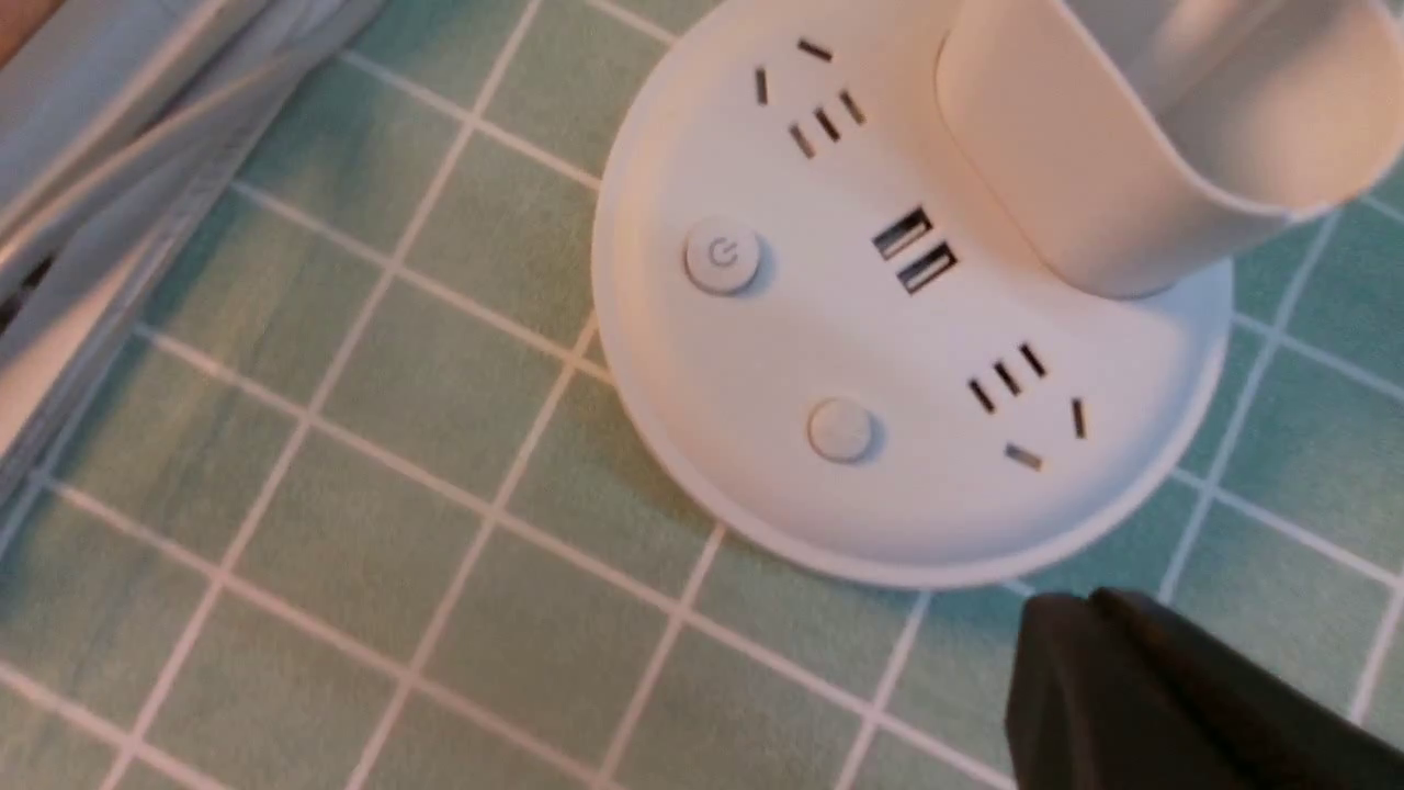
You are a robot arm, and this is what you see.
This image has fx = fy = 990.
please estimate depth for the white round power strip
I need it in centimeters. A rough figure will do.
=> From the lens, the white round power strip is about 20 centimetres away.
